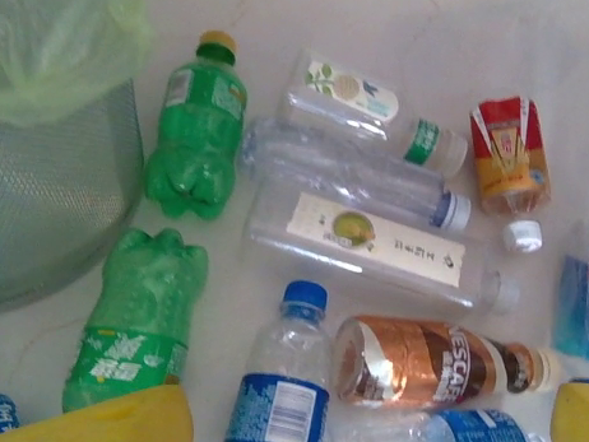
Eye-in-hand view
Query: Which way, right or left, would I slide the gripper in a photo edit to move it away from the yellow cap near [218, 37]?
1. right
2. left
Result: 1
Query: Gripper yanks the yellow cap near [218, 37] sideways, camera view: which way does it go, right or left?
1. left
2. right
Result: 2
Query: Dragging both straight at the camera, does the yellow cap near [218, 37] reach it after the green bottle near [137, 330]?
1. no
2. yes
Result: 2
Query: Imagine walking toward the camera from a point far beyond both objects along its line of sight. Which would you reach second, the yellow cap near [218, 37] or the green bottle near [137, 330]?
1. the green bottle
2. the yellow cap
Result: 1
